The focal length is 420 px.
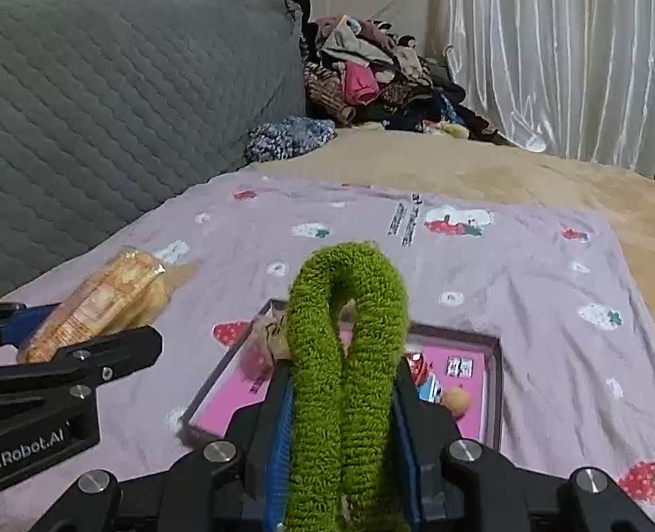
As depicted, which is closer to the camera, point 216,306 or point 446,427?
point 446,427

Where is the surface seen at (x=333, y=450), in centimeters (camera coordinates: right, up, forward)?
(0.1, -4.3, 9.2)

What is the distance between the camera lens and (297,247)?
2.412 ft

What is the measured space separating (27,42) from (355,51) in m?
1.568

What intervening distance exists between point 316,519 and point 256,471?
0.092ft

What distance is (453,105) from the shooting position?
206.8 cm

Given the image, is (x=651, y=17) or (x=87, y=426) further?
(x=651, y=17)

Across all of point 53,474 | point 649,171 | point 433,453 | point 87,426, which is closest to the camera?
point 433,453

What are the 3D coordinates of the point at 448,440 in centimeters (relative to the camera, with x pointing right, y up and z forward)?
(2.5, -3.6, 7.9)

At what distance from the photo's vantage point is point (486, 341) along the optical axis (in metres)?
0.490

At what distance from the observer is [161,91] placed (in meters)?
0.977

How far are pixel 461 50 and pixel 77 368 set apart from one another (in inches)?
104.10

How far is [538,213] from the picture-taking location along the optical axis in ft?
2.879

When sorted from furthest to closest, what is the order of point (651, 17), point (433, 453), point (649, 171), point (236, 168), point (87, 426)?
1. point (649, 171)
2. point (651, 17)
3. point (236, 168)
4. point (87, 426)
5. point (433, 453)

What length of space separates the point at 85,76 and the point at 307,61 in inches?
50.13

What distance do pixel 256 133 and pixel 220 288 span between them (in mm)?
892

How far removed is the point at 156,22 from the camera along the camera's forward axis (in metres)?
0.933

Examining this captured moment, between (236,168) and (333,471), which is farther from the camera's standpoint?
(236,168)

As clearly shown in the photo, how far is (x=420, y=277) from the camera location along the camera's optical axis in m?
0.644

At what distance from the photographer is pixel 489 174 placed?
1184mm

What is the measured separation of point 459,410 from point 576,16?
259.3cm

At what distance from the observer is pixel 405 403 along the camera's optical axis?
0.301ft

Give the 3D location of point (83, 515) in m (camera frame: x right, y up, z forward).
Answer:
(-0.043, -0.043, 0.054)
